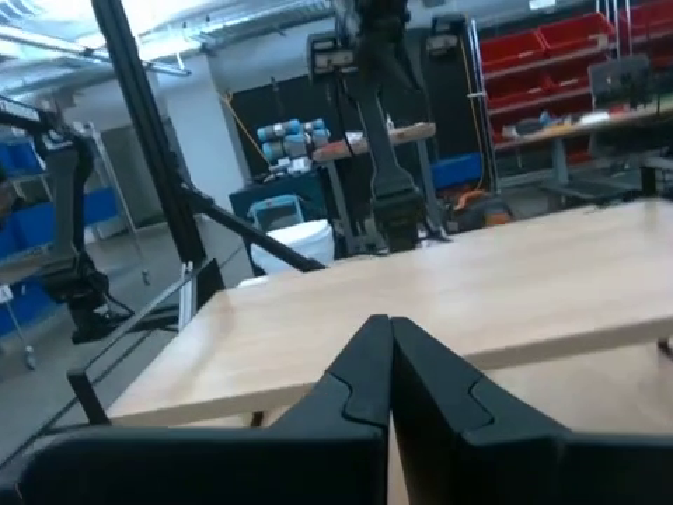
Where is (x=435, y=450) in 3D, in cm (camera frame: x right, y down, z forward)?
(1.5, 3.0, 6.9)

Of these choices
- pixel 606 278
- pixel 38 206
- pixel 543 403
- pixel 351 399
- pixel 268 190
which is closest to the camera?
pixel 351 399

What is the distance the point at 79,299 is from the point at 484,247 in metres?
0.767

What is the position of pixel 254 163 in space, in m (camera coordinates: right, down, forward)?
(-0.838, -0.913, 4.693)

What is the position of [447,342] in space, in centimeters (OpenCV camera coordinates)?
(5.9, 4.8, 23.8)

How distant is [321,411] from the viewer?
6.2 cm

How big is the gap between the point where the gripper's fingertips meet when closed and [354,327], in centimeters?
18.0

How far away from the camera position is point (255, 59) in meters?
4.746

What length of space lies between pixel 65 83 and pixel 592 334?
5359mm

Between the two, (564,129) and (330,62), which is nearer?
(330,62)

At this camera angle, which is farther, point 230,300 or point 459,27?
point 459,27

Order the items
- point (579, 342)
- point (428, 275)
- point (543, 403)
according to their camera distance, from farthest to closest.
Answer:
point (543, 403) > point (428, 275) > point (579, 342)

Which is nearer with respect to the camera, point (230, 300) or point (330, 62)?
point (230, 300)

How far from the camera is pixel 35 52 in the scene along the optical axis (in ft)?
14.080

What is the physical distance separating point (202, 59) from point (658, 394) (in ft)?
16.905

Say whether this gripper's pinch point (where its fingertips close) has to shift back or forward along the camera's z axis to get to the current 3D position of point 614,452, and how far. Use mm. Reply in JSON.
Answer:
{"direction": "back", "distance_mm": 75}

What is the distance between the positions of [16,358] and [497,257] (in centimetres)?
391.4

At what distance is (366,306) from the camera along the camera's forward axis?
1.031ft

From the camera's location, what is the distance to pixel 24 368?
10.704 feet

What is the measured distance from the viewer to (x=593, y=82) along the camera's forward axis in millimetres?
3181

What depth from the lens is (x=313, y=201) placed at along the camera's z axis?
289.3cm

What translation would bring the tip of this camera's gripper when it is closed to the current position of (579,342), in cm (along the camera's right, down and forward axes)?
(10.4, 2.5, 10.7)

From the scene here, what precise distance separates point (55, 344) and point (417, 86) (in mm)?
3946

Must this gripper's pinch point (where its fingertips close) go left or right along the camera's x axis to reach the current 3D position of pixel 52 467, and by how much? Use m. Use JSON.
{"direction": "left", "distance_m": 0.036}

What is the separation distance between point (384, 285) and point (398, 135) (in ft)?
8.243

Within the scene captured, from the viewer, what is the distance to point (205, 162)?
16.318 ft

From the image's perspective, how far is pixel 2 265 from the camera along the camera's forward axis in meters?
3.464
